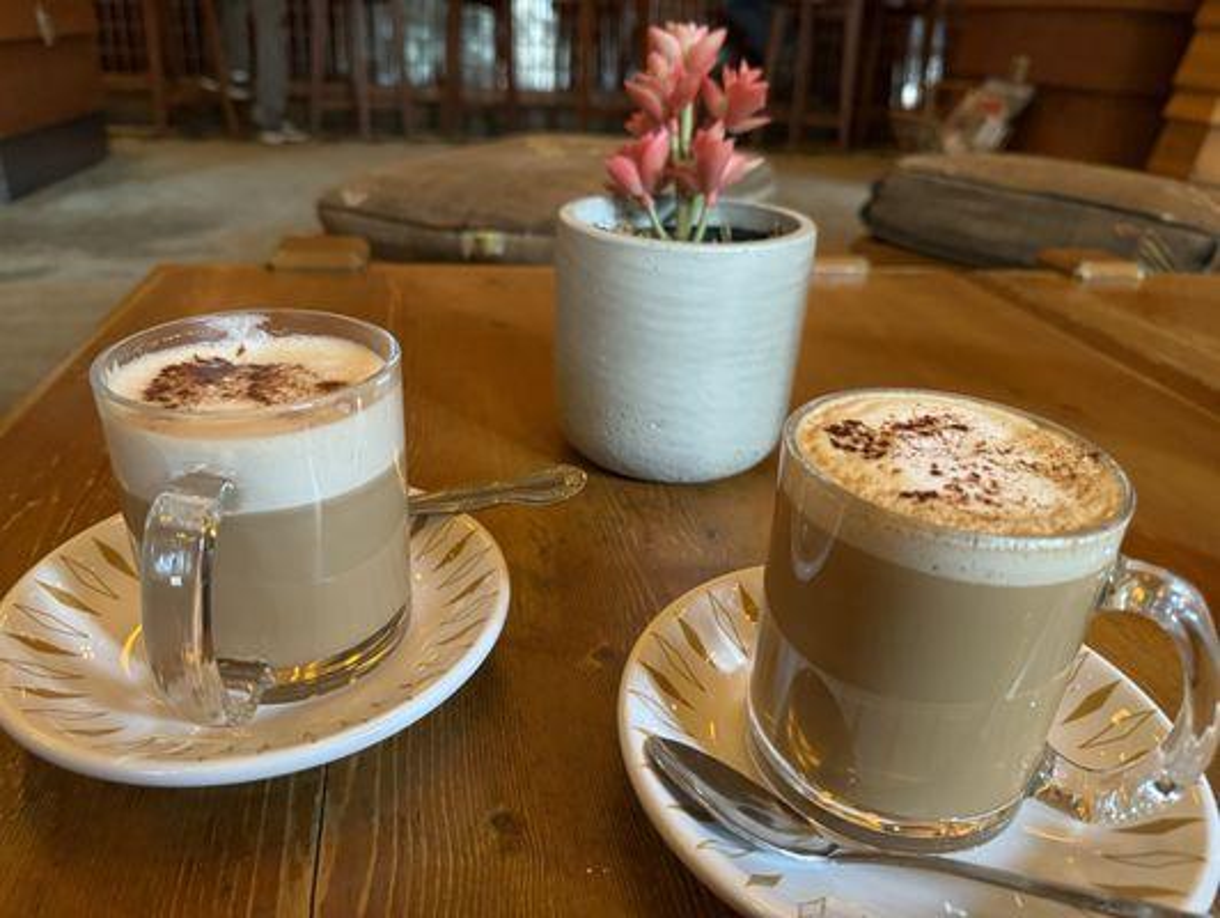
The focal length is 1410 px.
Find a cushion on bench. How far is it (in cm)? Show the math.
Location: (480, 198)
Opposite edges: (319, 216), (764, 166)
Apparent size = √((764 - 319)² + (216 - 166)²) = 448 px
Real size ≈ 36.8 cm
Depth = focal length × real size / apparent size = 1410 × 36.8 / 448 = 115.8 cm
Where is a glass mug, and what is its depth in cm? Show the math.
Location: (950, 662)
Opposite edges: (762, 620), (1216, 717)
Apparent size = √((1216 - 762)² + (717 - 620)²) = 464 px
Real size ≈ 11.0 cm
Depth = focal length × real size / apparent size = 1410 × 11.0 / 464 = 33.4 cm
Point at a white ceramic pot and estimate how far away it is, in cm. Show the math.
Location: (677, 340)
Opposite edges: (618, 471), (741, 203)
Apparent size = √((741 - 618)² + (471 - 203)²) = 295 px
Real size ≈ 10.3 cm
Depth = focal length × real size / apparent size = 1410 × 10.3 / 295 = 49.2 cm
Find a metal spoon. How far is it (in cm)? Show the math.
Location: (503, 492)
Opposite edges: (411, 508), (588, 478)
Apparent size = √((588 - 411)² + (508 - 478)²) = 180 px
Real size ≈ 5.6 cm
Depth = focal length × real size / apparent size = 1410 × 5.6 / 180 = 43.9 cm
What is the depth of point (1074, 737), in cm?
37.1
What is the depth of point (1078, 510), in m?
0.326
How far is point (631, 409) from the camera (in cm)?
49.6
